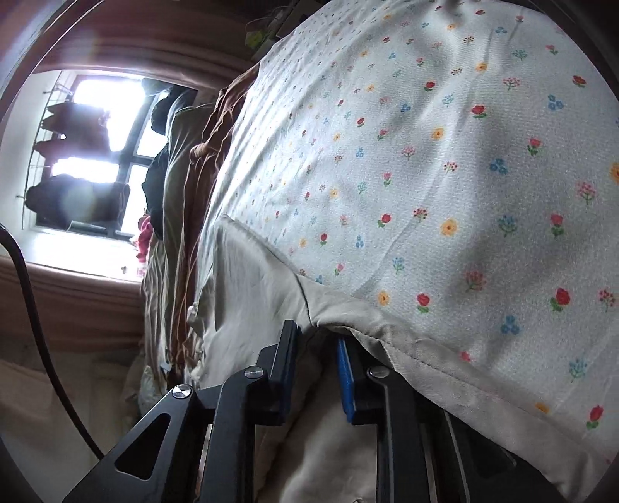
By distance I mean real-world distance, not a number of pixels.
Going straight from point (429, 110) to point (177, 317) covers 78.4 centimeters.
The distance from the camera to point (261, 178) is 26.6 centimeters.
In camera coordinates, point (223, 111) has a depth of 52.9 centimeters.
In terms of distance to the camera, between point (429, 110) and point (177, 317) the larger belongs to point (177, 317).
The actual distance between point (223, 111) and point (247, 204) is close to 45.1 centimeters.
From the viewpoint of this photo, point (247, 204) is 29.6 centimeters away.
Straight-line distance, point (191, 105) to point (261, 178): 127.4 centimeters.
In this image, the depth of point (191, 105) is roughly 101.0 centimeters.
